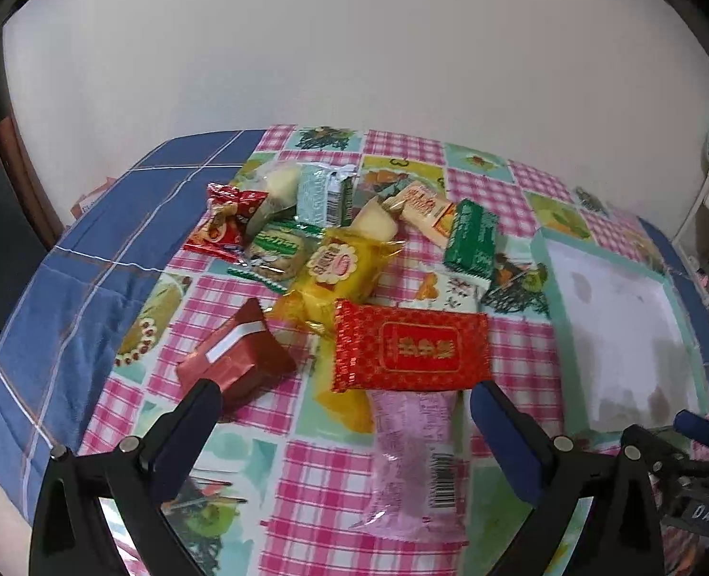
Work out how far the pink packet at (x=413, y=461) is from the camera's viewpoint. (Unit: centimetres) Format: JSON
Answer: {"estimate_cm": 13.2}
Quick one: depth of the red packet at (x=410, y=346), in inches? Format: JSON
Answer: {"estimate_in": 7.3}
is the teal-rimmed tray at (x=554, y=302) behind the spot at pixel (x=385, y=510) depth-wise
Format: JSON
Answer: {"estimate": true}
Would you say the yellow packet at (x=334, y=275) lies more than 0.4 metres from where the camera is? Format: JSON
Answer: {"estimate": false}
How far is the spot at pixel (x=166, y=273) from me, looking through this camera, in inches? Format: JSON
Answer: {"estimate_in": 10.0}
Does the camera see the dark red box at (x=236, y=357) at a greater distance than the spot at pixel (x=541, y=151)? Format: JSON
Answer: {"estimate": false}
